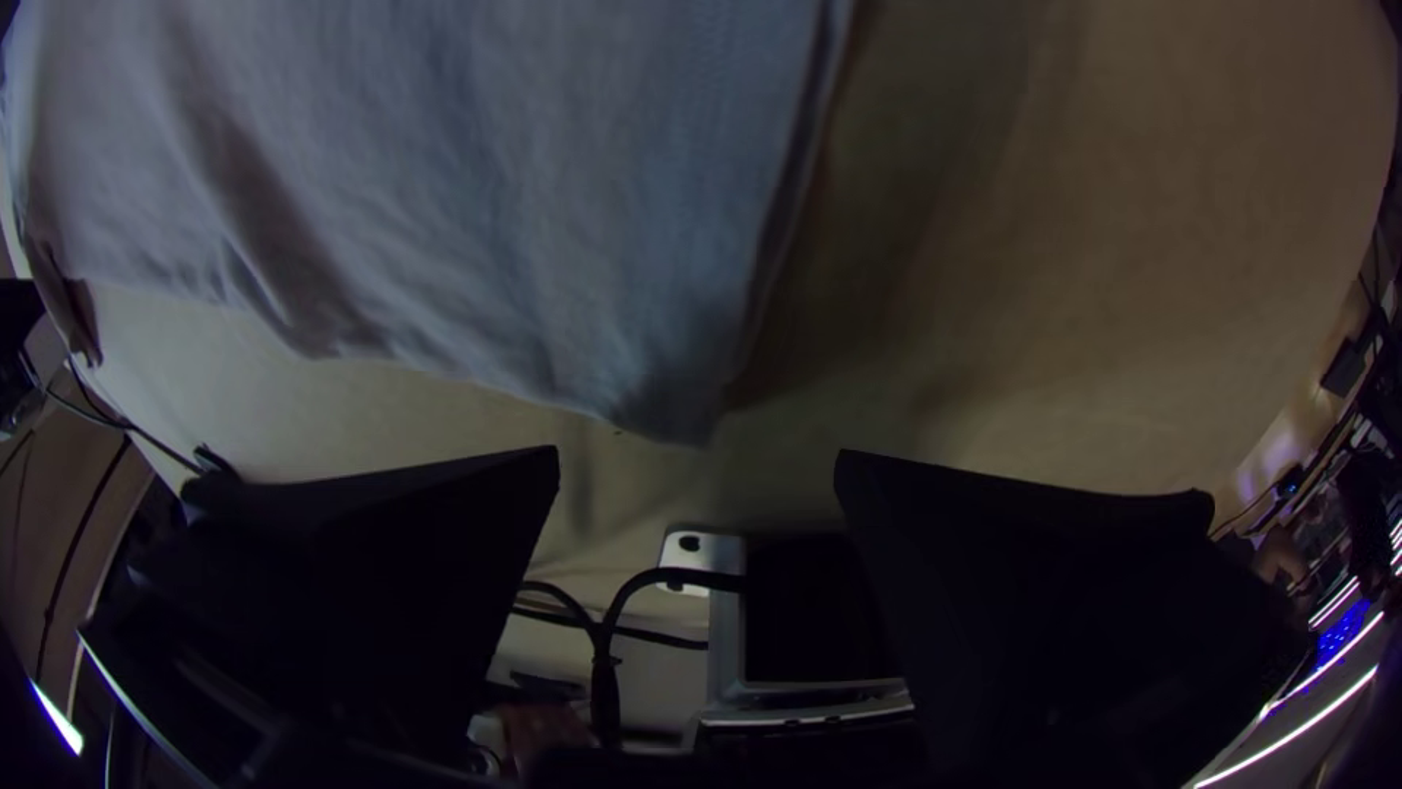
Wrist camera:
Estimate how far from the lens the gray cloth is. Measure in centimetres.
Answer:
9.2 centimeters.
